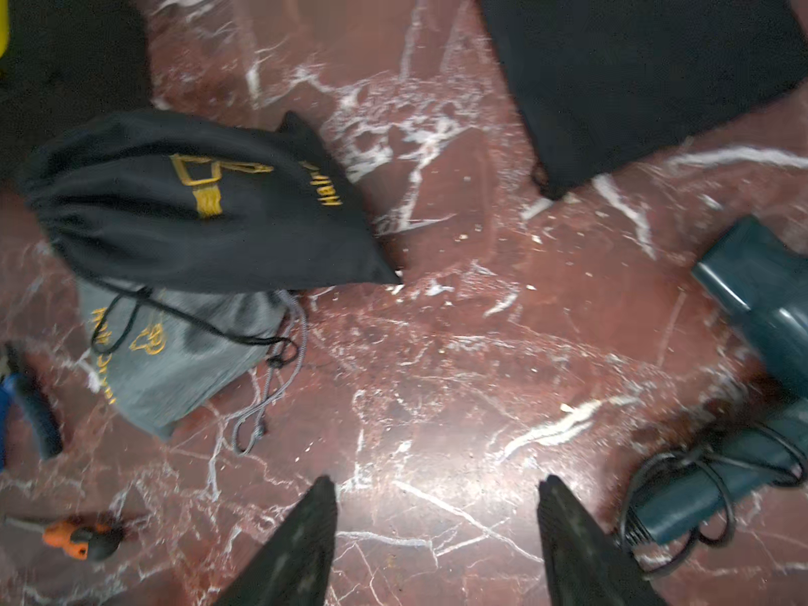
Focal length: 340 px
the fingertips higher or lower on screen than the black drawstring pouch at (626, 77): lower
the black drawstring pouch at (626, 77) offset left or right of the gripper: 15.9 centimetres to the right
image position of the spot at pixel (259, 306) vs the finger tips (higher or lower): higher
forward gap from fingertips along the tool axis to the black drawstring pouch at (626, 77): 27.1 centimetres
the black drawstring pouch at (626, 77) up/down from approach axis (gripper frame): 11.5 centimetres up
